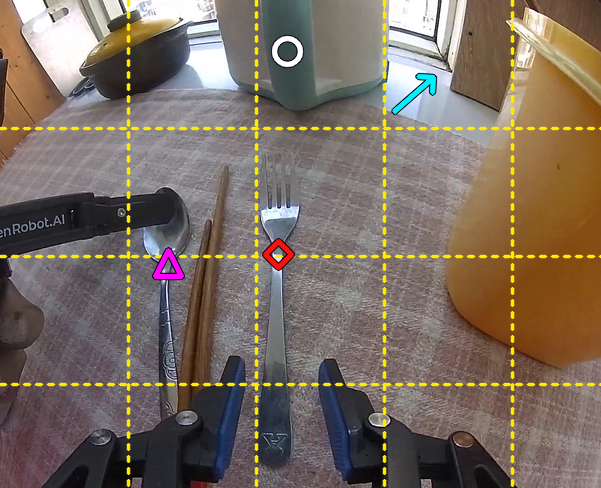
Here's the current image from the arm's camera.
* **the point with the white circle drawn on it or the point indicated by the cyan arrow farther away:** The point indicated by the cyan arrow.
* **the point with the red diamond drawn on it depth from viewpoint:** 161 millimetres.
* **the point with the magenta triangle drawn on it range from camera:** 161 millimetres.
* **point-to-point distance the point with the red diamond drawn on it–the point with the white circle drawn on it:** 137 millimetres.
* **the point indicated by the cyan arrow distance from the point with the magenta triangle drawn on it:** 372 millimetres.
